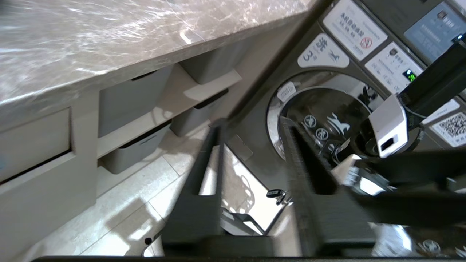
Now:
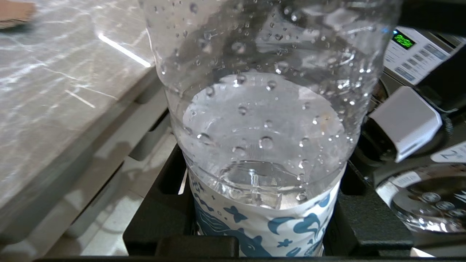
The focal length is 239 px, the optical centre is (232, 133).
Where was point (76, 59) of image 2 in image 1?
[192, 15]
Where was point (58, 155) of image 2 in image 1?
[172, 53]
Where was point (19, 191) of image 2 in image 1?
[153, 59]
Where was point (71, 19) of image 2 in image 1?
out of view
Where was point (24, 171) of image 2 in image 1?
[156, 52]
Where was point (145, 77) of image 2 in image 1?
[225, 39]
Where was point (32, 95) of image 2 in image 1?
[167, 23]
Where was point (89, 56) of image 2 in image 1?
[199, 17]
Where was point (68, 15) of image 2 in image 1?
out of view
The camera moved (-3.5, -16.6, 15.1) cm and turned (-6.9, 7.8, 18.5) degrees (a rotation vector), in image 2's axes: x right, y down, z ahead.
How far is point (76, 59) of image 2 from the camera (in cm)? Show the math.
Same point in image 1: (192, 15)
Lens distortion: small
Corrected for the turn = (192, 15) rotated by (6.9, -7.8, -18.5) degrees = (109, -2)
Disparity in y = -2 - 59 = -61 px
Pixels from centre = -2 - 133 = -135 px
Depth = (focal length * move down - pixels from centre * move ahead) / disparity = (239 * (-16.6) - (-135) * 15.1) / (-61) = (-3967.4 - (-2038.5)) / (-61) = -1928.9 / (-61) = 31.6 cm
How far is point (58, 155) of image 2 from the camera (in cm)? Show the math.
Same point in image 1: (172, 53)
Lens distortion: small
Corrected for the turn = (172, 53) rotated by (6.9, -7.8, -18.5) degrees = (103, 46)
Disparity in y = 46 - 155 = -109 px
Pixels from centre = 46 - 133 = -87 px
Depth = (focal length * move down - pixels from centre * move ahead) / disparity = (239 * (-16.6) - (-87) * 15.1) / (-109) = (-3967.4 - (-1313.7)) / (-109) = -2653.7 / (-109) = 24.3 cm
